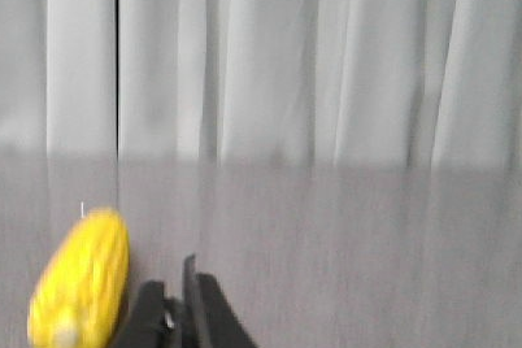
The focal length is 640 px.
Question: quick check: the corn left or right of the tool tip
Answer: left

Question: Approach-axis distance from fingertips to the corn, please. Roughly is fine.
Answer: 201 mm

